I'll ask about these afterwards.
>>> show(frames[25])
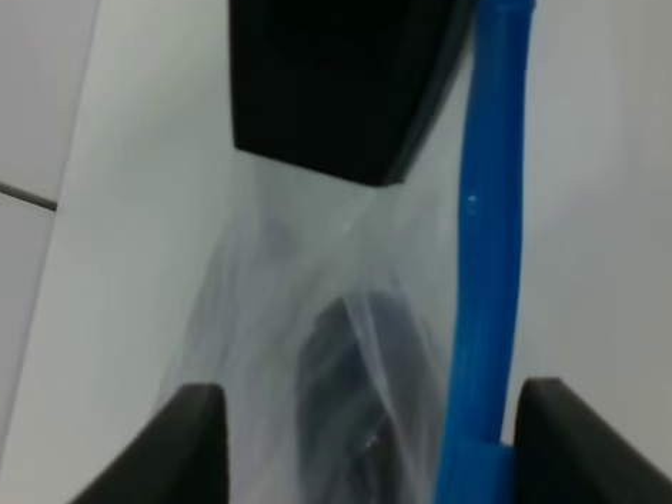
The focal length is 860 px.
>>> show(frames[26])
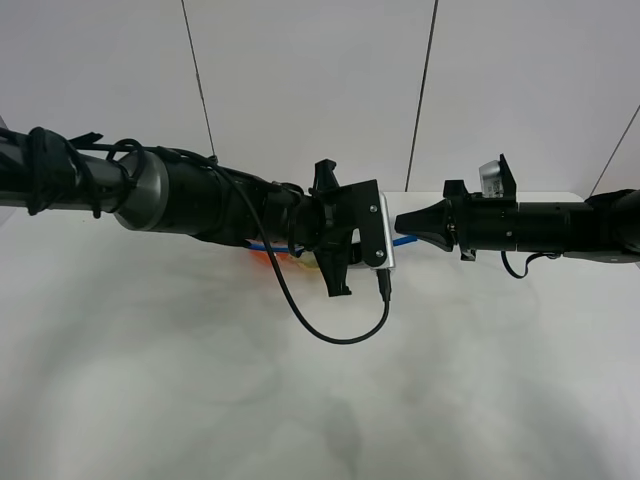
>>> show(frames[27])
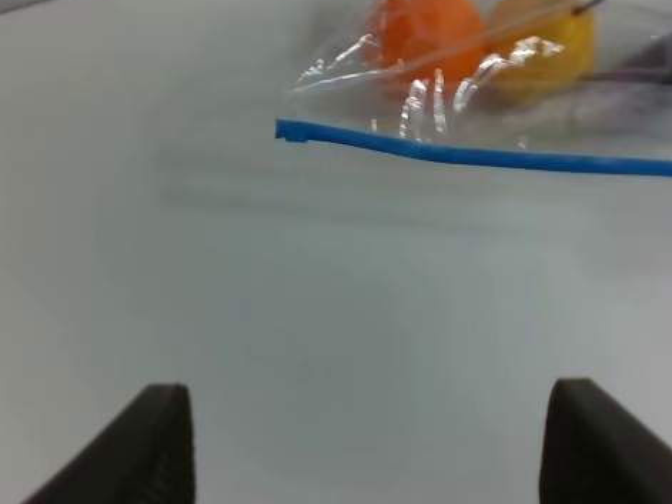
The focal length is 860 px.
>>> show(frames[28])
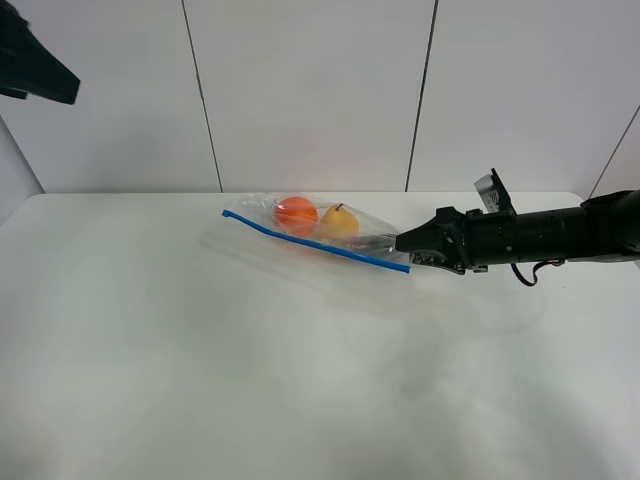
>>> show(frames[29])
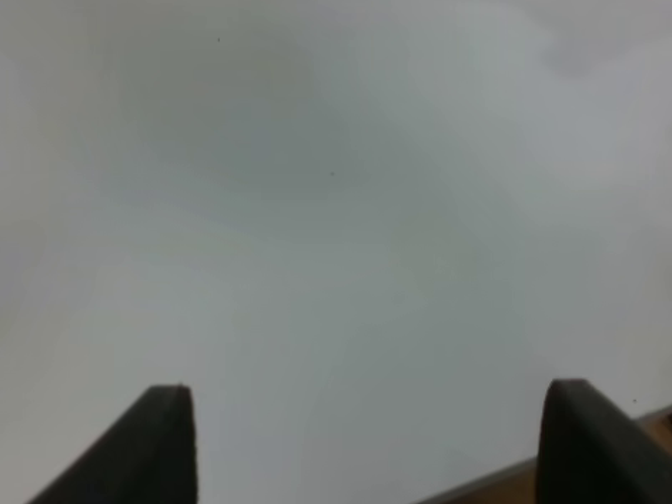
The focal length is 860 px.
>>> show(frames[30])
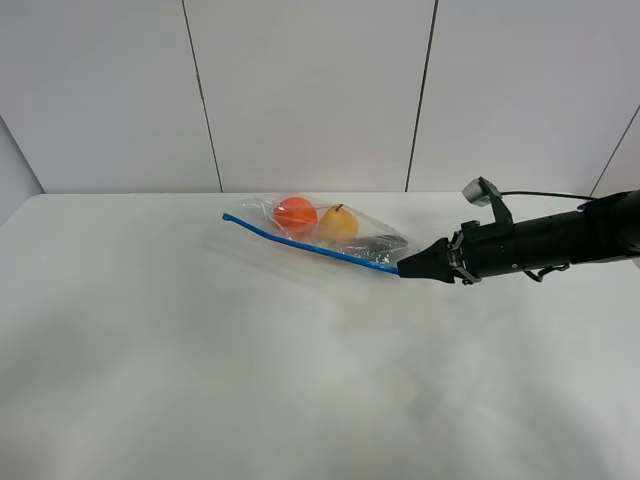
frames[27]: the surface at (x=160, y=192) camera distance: 532 millimeters
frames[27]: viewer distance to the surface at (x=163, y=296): 506 millimeters
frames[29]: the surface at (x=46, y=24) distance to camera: 532 millimeters
